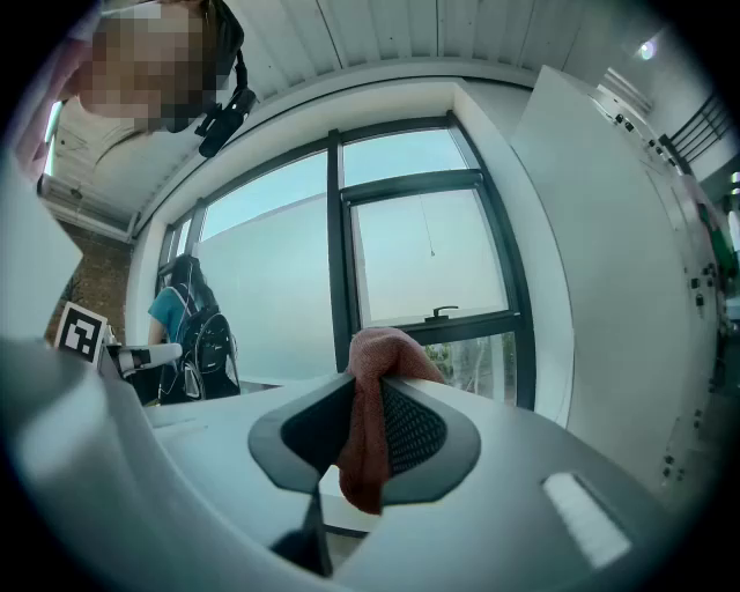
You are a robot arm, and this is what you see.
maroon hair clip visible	false
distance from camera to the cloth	9.1cm
